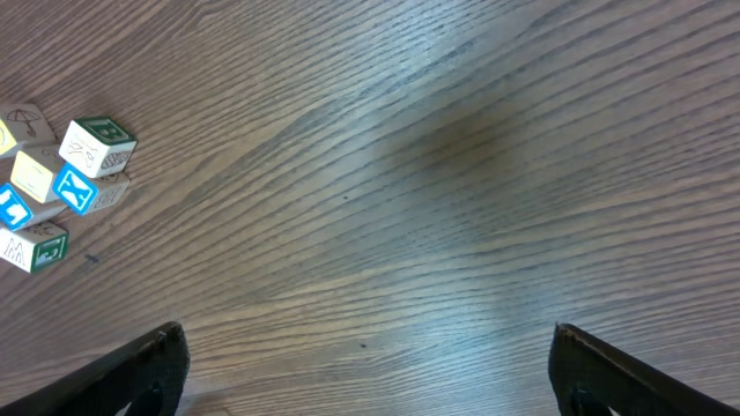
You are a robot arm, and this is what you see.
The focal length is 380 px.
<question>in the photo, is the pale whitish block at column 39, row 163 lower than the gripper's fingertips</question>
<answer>No.</answer>
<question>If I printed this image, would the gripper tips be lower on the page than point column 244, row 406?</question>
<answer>No.</answer>
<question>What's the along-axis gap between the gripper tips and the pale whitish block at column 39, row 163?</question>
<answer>Looks like 182 millimetres.</answer>
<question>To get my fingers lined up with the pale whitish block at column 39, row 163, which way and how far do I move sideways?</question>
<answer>From here, 236 millimetres left.</answer>
